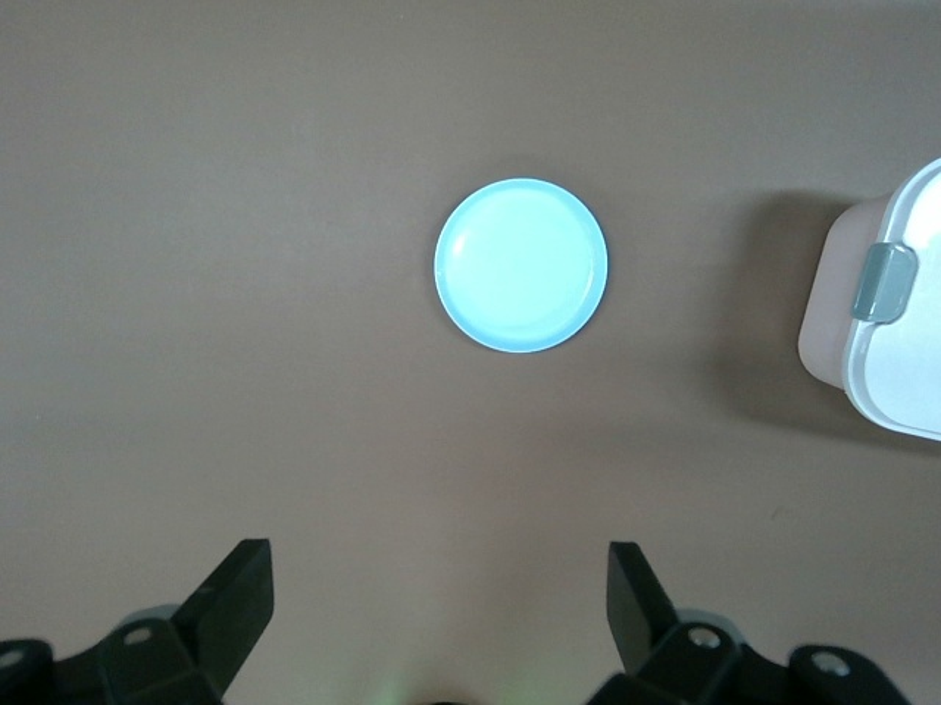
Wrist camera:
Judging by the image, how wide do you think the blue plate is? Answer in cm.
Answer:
18.5
